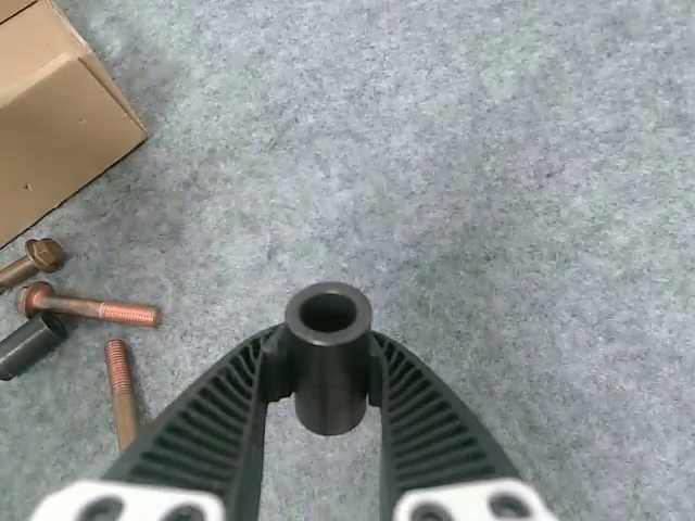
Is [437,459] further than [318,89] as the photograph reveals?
No

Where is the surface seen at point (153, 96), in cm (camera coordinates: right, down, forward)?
(-12.9, -10.4, 31.1)

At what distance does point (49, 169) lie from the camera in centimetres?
26.5

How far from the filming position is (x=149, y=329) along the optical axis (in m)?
0.248

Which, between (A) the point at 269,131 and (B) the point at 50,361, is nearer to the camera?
(B) the point at 50,361

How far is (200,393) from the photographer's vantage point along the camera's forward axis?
3.86 inches

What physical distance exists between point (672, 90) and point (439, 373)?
0.637 feet

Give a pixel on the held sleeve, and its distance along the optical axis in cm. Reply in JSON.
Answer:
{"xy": [327, 381], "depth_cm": 11.3}

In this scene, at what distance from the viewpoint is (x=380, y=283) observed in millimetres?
239

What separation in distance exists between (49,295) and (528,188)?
0.250 metres

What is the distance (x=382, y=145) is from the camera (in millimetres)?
269

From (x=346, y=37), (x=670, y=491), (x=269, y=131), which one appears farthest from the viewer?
(x=346, y=37)

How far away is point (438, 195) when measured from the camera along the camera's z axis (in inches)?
9.94

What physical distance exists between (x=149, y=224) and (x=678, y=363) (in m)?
0.266

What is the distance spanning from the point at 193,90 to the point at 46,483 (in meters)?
0.229

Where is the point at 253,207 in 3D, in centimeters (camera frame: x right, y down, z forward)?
(-5.7, -2.9, 26.6)

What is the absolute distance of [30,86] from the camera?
0.756 feet

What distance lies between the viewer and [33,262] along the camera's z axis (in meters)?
0.258
